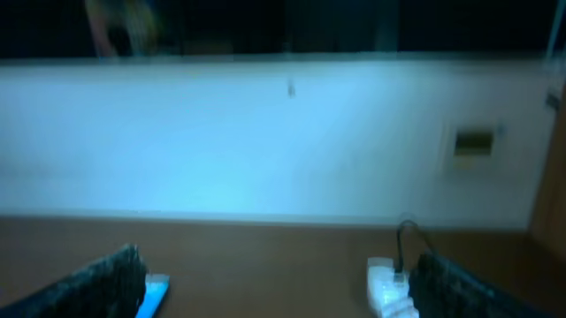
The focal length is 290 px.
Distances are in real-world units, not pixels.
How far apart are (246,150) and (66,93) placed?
445 mm

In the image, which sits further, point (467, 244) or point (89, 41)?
point (89, 41)

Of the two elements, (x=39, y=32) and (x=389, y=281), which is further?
(x=39, y=32)

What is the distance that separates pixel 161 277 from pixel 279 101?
0.434m

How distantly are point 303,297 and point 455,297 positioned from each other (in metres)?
0.472

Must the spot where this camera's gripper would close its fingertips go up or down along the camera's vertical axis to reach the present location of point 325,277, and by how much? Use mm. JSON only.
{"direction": "down", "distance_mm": 192}

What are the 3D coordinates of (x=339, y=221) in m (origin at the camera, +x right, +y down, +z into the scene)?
(0.148, 0.160, 0.723)

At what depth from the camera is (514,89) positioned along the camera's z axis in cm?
59.6

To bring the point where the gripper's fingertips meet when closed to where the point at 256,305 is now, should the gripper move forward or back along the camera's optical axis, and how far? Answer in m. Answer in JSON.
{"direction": "forward", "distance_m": 0.388}

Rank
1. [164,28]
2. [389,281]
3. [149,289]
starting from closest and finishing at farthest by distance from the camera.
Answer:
[389,281] → [149,289] → [164,28]

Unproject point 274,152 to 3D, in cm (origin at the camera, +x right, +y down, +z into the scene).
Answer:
(-1.4, -1.3, 68.0)

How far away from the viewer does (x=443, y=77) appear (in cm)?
60.1

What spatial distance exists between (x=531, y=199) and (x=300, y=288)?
585 mm

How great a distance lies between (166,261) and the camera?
59.1 centimetres

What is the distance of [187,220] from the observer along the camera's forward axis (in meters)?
0.739

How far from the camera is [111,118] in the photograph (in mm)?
682

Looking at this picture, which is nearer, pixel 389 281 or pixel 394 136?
pixel 389 281

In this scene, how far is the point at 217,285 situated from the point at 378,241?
0.361 meters

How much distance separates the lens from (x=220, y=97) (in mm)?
650

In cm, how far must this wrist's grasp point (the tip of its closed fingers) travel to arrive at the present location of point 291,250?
55.1

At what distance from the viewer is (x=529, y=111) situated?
0.605 m

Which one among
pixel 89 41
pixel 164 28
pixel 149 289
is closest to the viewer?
pixel 149 289

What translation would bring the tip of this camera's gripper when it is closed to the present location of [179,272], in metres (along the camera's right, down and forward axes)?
(-0.198, 0.190, 0.465)

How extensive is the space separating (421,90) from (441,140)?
0.123 meters

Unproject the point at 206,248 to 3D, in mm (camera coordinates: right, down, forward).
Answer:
(-163, 200, 631)

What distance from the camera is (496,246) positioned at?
2.032 ft

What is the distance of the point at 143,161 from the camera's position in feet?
2.326
